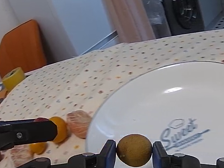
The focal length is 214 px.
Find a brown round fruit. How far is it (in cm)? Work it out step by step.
Pixel: (134, 153)
Edge pixels: (134, 134), (134, 167)
Apparent size = 167 − 134 = 33 px
Real size ≈ 2.2 cm
Depth = focal length × real size ÷ apparent size = 214 × 2.2 ÷ 33 = 14.3 cm
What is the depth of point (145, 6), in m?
1.421
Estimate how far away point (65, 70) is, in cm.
56.3
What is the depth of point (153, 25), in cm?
154.8
